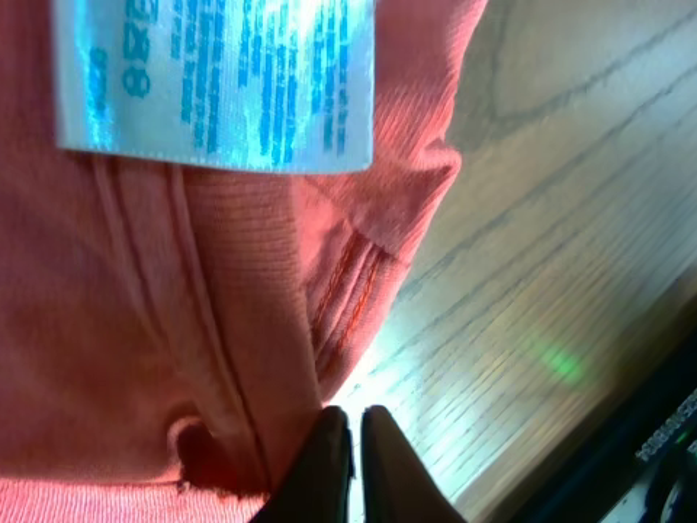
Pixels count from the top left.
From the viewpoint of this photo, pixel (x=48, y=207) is 104 mm away.
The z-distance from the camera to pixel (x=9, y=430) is 111 mm.
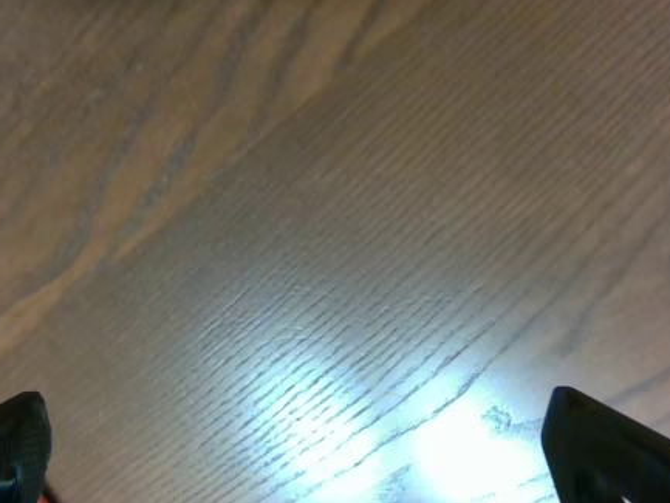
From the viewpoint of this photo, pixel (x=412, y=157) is 240 mm away.
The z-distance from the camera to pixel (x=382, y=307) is 256 mm.
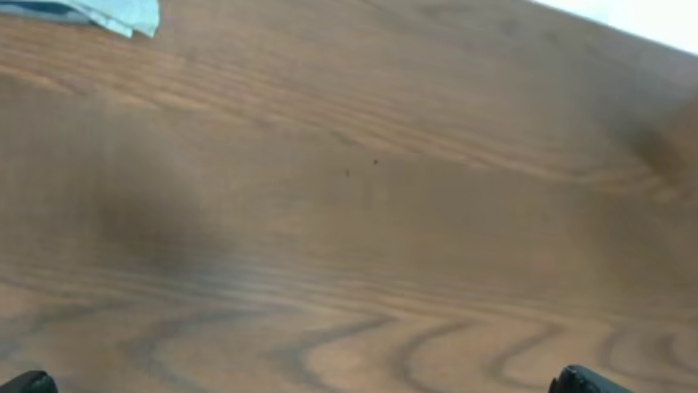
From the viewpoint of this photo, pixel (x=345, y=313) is 437 mm away.
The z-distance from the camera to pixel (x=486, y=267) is 528 mm.
